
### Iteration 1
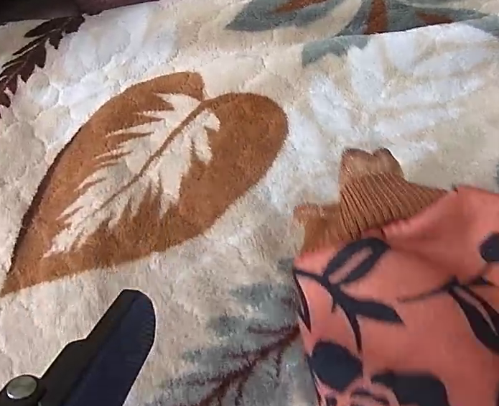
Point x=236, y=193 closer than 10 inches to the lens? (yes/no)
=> Yes
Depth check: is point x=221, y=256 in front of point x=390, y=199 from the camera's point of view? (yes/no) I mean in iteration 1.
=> No

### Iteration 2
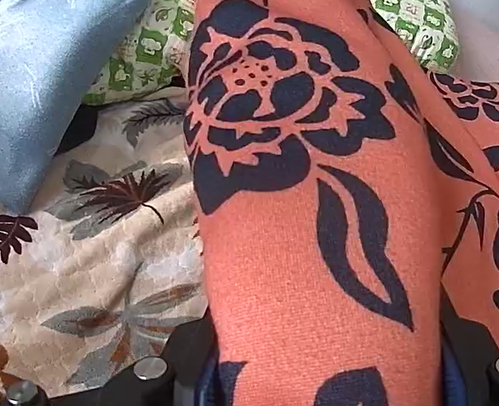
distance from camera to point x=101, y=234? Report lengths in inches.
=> The distance between the camera and point x=101, y=234 comes out to 18.6 inches.
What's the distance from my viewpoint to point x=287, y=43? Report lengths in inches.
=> The camera is separated from point x=287, y=43 by 4.5 inches.
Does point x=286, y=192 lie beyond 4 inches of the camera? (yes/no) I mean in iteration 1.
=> Yes
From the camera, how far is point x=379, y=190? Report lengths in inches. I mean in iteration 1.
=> Point x=379, y=190 has a depth from the camera of 5.3 inches.
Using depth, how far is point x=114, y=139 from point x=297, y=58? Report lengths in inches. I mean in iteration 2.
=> Between point x=114, y=139 and point x=297, y=58, the distance is 19.4 inches.
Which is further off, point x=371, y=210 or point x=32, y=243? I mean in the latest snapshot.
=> Between point x=371, y=210 and point x=32, y=243, the greater distance from the camera belongs to point x=32, y=243.
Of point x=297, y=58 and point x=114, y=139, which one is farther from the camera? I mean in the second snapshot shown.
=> Seen from the camera, of point x=114, y=139 and point x=297, y=58 the further one is point x=114, y=139.
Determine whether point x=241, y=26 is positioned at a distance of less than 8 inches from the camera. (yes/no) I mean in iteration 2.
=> Yes
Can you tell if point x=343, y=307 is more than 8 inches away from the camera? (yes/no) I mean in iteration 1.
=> No
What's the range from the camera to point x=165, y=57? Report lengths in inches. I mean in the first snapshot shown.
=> The z-distance from the camera to point x=165, y=57 is 10.1 inches.
